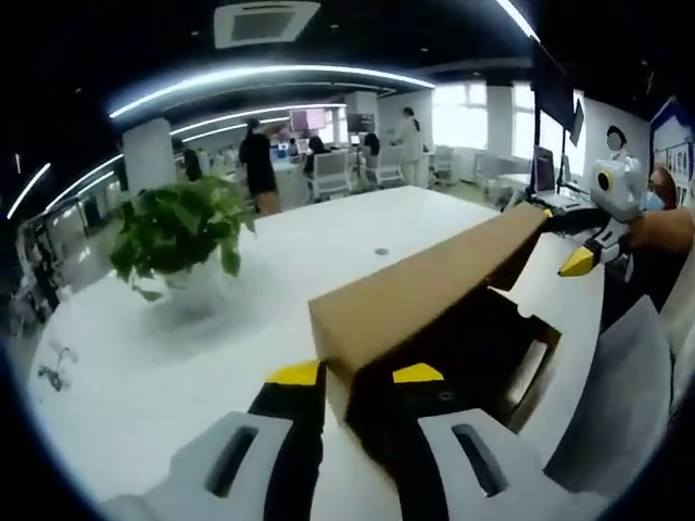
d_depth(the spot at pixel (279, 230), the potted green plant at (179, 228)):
21 inches
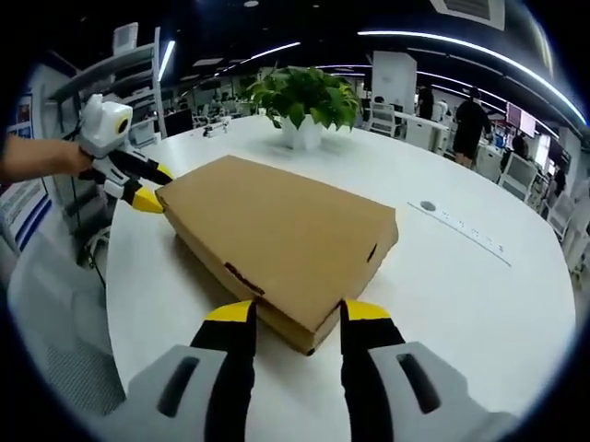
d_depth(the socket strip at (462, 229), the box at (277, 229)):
5 inches
